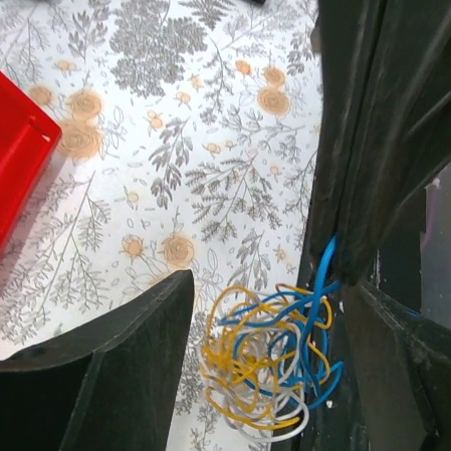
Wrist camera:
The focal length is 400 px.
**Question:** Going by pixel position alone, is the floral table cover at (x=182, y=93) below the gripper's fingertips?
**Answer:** No.

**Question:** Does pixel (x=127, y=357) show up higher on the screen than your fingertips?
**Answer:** No.

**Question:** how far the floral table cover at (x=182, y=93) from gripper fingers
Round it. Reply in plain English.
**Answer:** Distance from the fingertips to the floral table cover: 33 centimetres.

